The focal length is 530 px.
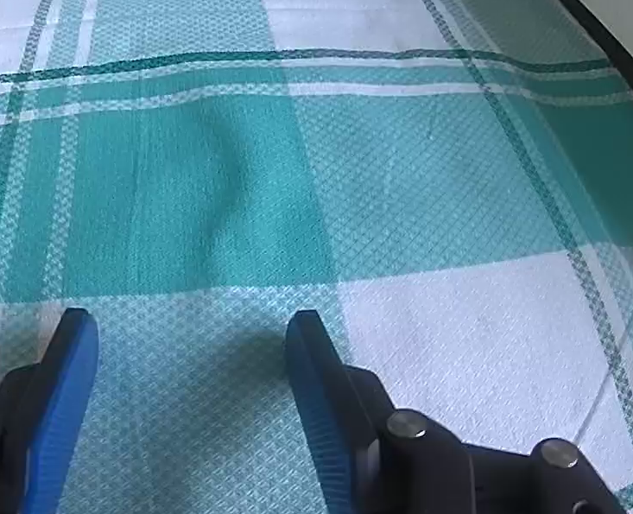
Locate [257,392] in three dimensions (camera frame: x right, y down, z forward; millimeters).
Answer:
(-13, 32, 121)

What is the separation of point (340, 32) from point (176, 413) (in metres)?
0.16

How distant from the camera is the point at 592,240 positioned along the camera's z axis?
163 millimetres

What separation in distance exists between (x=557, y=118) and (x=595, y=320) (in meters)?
0.09

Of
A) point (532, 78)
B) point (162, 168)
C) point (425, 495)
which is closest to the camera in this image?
point (425, 495)

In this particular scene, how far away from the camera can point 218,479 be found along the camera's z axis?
0.11 m

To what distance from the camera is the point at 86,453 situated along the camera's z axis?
10.6cm

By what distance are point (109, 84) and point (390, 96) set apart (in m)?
0.10

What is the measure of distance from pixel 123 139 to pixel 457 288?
11.1 cm

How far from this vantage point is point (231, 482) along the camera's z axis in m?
0.11

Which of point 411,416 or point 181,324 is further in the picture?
point 181,324

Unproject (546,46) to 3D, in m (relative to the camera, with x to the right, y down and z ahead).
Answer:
(0.117, -0.094, 0.226)

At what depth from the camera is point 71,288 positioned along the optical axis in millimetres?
126

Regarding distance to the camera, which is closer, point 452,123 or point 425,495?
point 425,495

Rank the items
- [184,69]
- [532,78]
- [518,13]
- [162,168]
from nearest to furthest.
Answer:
[162,168], [184,69], [532,78], [518,13]

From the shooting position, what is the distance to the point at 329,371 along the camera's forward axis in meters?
0.10

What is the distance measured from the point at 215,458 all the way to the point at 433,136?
12.3 centimetres

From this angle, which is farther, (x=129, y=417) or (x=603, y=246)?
(x=603, y=246)

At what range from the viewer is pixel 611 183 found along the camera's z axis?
180 mm

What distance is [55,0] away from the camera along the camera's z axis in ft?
0.64

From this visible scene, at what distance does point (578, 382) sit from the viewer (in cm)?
13.5

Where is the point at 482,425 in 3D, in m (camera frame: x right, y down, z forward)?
(0.043, 0.042, 0.125)

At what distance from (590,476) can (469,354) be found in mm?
66
